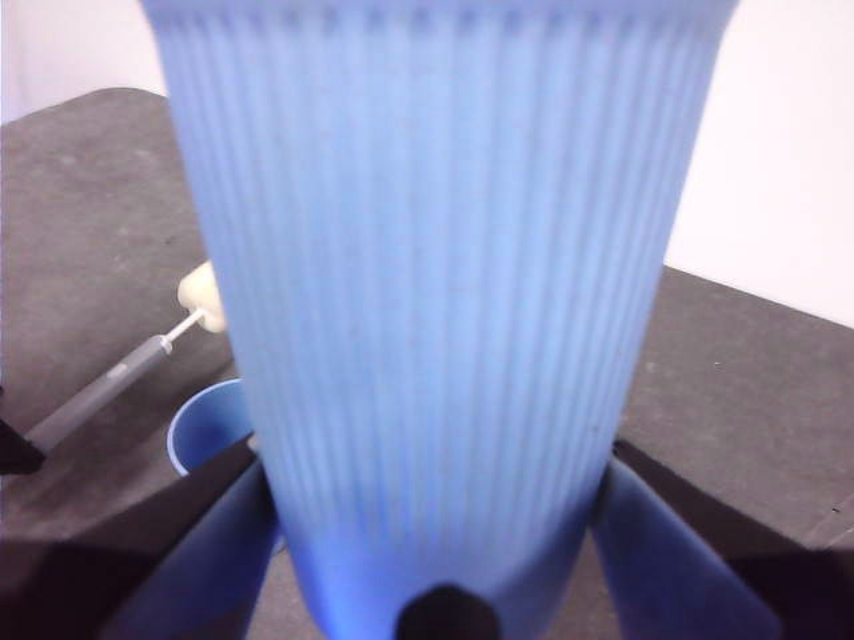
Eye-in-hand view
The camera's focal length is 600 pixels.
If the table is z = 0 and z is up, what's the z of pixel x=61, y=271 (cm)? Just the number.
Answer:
0.0
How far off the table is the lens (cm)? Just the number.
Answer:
40.7
